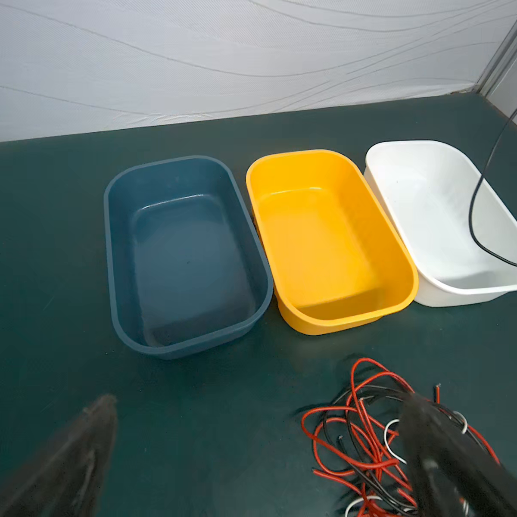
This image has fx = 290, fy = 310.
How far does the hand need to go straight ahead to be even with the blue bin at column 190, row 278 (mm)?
Close to 254 mm.
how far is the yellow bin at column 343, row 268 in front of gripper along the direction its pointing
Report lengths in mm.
That'd be 279 mm.
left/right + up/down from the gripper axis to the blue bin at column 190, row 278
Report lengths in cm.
In the end effector's frame, pointing the fingers straight at the blue bin at column 190, row 278 calls for a shift of 8.5 cm to the left and 11.0 cm down.
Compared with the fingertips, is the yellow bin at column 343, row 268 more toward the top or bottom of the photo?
The yellow bin at column 343, row 268 is closer to the top edge than the fingertips.
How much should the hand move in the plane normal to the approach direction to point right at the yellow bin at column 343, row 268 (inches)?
Move 4.6 in to the right and 4.3 in down.
